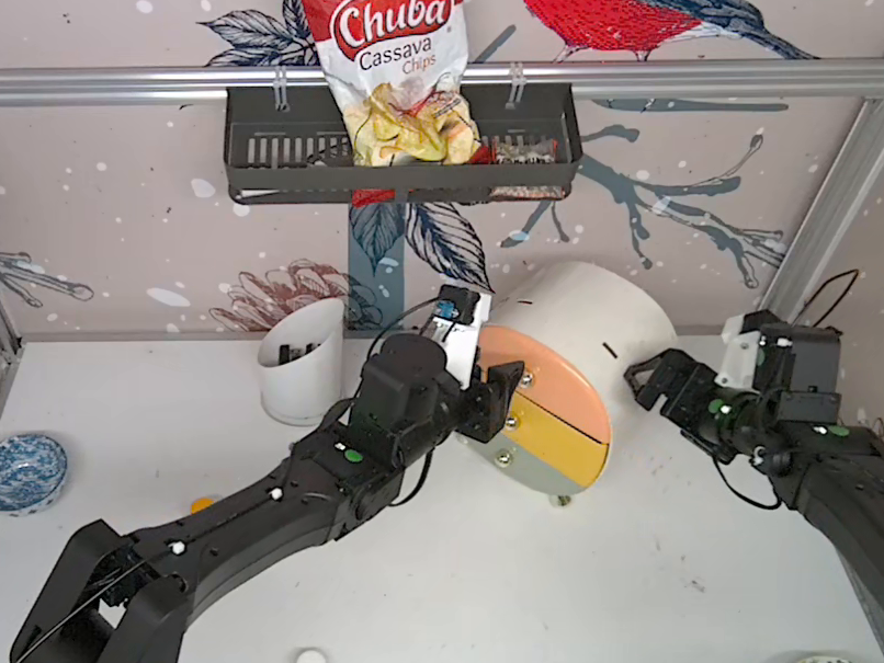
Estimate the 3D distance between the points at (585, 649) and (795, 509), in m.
0.353
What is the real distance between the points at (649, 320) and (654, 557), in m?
0.297
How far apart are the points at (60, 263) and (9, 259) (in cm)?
7.2
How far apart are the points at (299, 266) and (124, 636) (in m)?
0.798
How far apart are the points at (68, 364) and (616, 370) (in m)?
0.803
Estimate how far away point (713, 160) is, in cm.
108.5
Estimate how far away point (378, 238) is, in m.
1.165
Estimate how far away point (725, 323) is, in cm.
83.5
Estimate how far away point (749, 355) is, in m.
1.224
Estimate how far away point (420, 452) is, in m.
0.714
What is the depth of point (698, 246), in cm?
118.5
